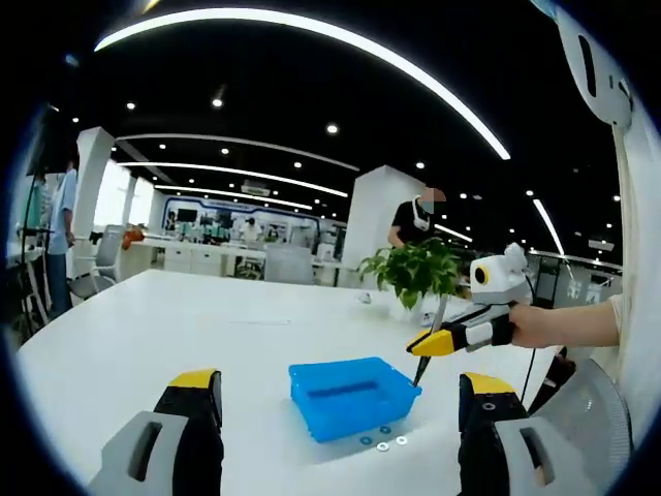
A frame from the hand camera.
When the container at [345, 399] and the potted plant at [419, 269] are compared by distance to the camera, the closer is the container.
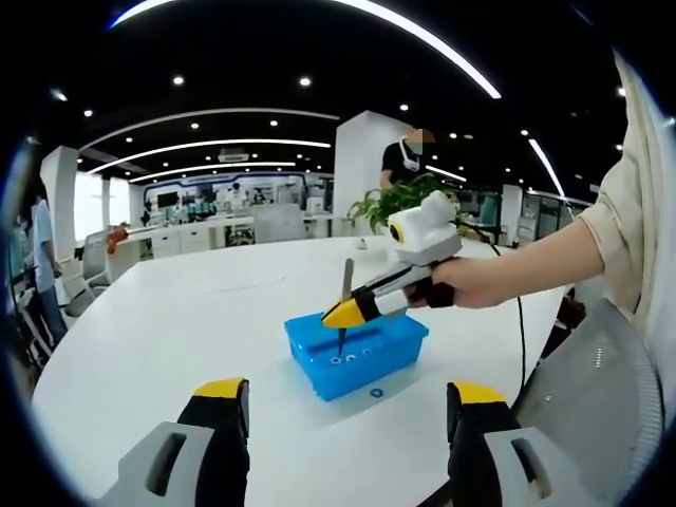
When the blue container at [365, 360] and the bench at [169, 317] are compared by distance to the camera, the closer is the blue container.
